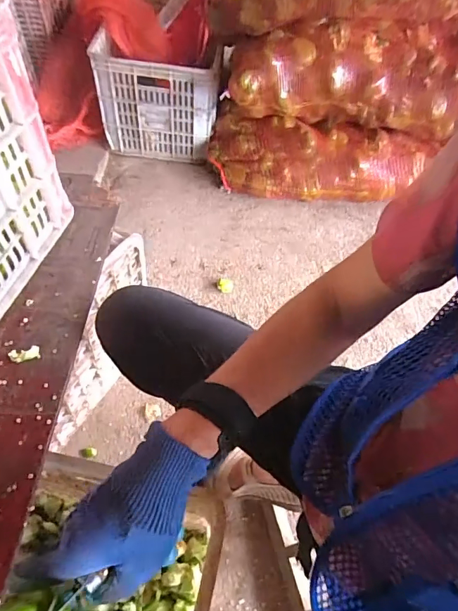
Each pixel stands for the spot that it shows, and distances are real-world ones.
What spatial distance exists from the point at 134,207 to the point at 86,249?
23.05 inches

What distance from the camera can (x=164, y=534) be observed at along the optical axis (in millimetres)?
294

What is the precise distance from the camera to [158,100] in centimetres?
118.3

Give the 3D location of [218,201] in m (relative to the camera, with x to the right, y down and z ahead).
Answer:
(-0.028, -0.299, 1.231)

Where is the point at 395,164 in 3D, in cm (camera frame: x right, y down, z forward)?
(46.2, -39.0, 116.5)

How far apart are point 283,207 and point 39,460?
0.964 meters

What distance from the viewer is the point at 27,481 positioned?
451 millimetres

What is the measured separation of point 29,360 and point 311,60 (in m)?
0.967

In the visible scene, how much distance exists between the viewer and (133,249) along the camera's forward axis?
0.702 m

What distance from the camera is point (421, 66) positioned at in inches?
41.05

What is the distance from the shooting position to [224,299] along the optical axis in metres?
1.034

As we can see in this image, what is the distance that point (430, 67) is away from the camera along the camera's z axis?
1042 millimetres

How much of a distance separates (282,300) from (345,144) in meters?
0.495

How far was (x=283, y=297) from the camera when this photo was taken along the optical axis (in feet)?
3.474

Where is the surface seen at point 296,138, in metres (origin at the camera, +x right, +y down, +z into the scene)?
(0.190, -0.463, 1.184)

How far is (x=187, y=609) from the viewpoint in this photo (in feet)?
2.026

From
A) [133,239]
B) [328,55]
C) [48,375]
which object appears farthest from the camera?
[328,55]

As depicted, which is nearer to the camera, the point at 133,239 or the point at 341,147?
the point at 133,239

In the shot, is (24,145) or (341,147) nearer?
(24,145)

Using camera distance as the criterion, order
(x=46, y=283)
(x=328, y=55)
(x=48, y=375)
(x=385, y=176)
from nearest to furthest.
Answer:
(x=48, y=375) < (x=46, y=283) < (x=328, y=55) < (x=385, y=176)

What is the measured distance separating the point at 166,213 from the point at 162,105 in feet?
0.974

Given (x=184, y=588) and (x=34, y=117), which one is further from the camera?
(x=184, y=588)

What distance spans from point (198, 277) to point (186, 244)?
11.5 centimetres
